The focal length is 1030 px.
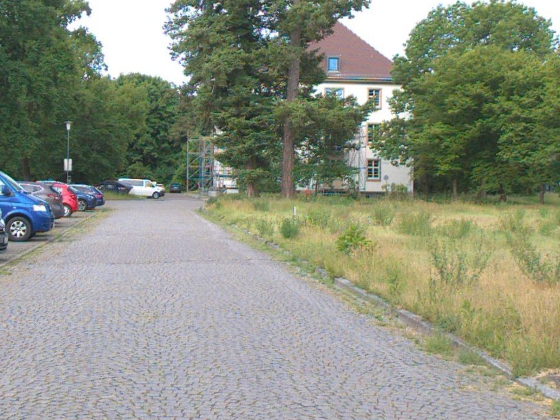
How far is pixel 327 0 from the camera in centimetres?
6646

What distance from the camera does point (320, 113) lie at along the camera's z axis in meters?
64.6

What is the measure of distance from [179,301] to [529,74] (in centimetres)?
6138

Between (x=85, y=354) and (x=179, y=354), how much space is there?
87 centimetres

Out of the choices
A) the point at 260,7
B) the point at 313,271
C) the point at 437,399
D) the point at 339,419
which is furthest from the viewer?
the point at 260,7

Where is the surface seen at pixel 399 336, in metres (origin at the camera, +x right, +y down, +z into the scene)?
(1.27, 1.29, 11.18)

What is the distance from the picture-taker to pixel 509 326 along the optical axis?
10.5 metres

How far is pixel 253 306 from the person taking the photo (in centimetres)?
1316

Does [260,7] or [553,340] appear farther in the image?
[260,7]

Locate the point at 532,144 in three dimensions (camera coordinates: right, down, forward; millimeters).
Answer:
(16623, -4166, 69398)

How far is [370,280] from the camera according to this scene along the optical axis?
52.3 feet

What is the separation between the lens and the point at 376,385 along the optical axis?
26.6ft

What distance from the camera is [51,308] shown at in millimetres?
12553

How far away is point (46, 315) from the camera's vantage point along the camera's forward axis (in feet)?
38.6

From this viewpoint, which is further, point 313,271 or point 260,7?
point 260,7

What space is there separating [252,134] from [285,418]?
6306 cm

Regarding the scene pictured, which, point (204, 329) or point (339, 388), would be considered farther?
point (204, 329)

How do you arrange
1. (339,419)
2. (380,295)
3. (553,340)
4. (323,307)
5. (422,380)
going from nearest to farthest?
(339,419) < (422,380) < (553,340) < (323,307) < (380,295)

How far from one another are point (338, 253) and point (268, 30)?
54462 mm

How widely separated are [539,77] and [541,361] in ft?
215

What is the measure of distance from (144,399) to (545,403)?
118 inches

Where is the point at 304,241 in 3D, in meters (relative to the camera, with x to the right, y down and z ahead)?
(0.59, 0.72, 25.24)

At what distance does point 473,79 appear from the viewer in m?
75.2
